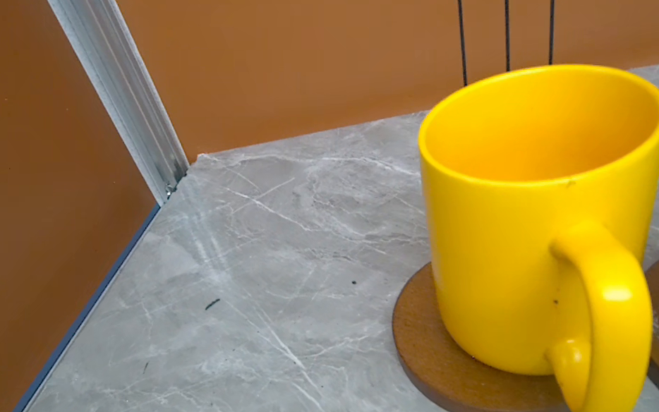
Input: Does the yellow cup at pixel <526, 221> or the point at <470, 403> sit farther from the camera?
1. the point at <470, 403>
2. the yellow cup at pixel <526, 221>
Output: 1. the point at <470, 403>
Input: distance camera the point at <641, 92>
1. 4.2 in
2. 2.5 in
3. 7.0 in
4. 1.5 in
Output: 3. 7.0 in
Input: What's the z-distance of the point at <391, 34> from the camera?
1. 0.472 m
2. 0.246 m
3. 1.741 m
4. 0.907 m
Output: 1. 0.472 m
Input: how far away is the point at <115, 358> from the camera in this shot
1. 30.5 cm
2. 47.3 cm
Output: 1. 30.5 cm
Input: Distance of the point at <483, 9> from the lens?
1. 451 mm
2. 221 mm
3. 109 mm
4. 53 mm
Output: 1. 451 mm
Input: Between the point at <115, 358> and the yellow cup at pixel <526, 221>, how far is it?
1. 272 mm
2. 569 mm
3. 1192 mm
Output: 1. 272 mm
